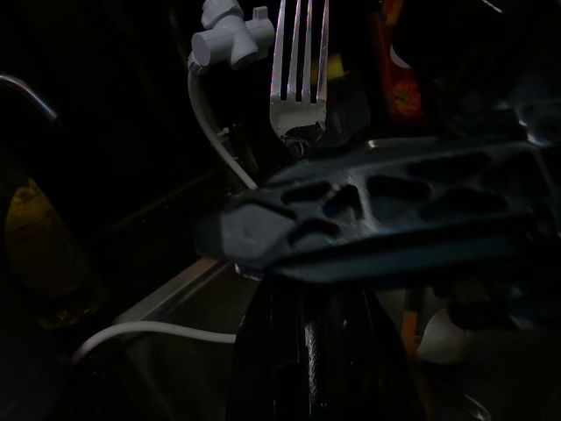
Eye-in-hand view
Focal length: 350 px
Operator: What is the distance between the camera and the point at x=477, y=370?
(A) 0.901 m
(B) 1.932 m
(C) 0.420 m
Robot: (C)
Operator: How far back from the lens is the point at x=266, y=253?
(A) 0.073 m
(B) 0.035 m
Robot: (A)
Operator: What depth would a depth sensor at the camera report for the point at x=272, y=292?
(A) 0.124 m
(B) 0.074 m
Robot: (B)
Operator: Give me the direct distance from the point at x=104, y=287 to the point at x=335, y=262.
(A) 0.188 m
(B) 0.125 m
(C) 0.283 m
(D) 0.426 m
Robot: (D)
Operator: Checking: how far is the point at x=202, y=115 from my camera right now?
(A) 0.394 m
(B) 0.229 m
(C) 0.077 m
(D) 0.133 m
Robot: (A)
